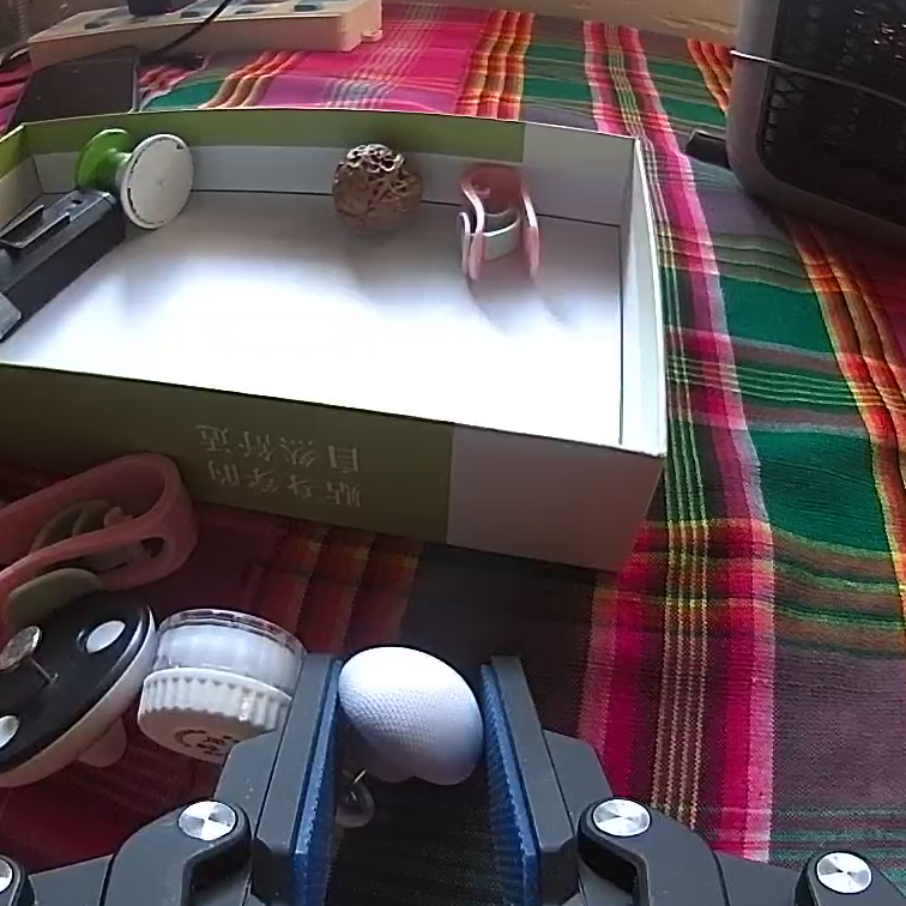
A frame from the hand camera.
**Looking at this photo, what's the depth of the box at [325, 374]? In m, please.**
That's 0.189 meters.

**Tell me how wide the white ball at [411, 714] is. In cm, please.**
The white ball at [411, 714]: about 2.1 centimeters.

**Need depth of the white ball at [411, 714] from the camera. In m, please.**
Its depth is about 0.107 meters.

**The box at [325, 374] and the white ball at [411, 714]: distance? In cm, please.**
approx 10.6 centimeters

